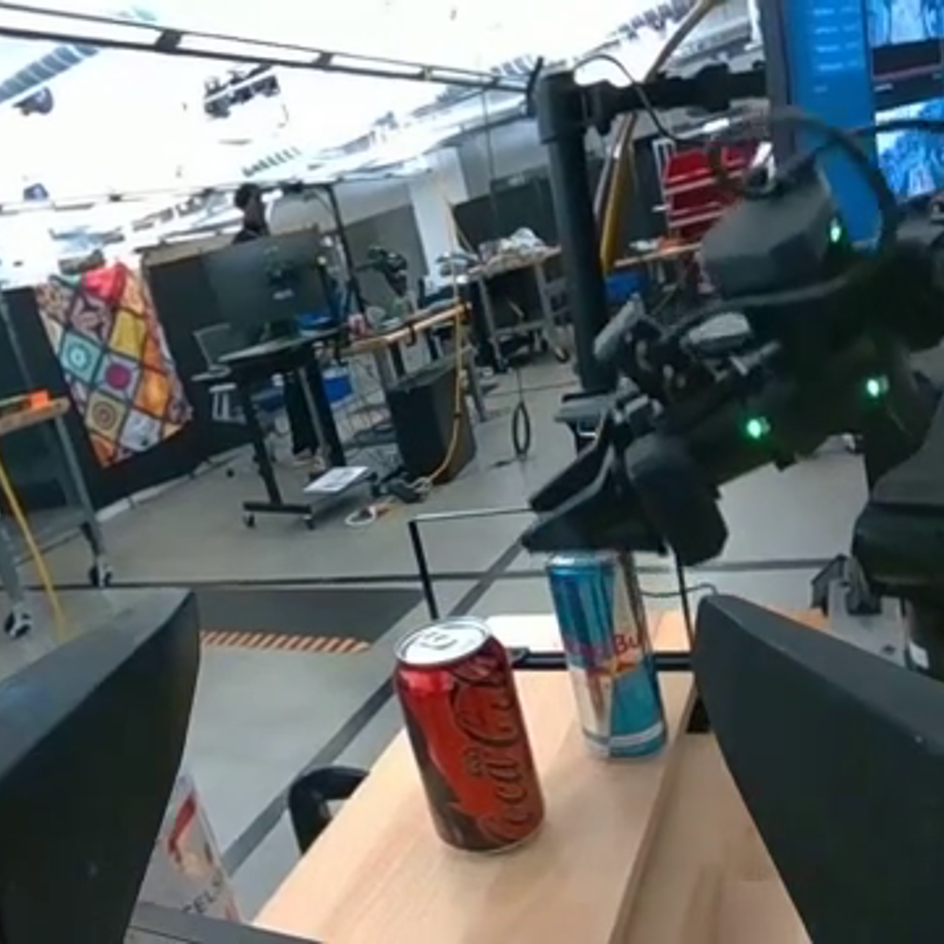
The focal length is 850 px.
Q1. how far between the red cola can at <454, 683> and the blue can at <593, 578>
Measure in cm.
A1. About 11.3 centimeters.

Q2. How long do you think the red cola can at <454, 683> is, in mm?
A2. About 130 millimeters.

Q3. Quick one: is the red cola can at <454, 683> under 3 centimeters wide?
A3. No.

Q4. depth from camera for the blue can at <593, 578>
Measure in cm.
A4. About 50.4 centimeters.

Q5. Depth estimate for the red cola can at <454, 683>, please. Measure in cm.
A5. About 45.2 centimeters.

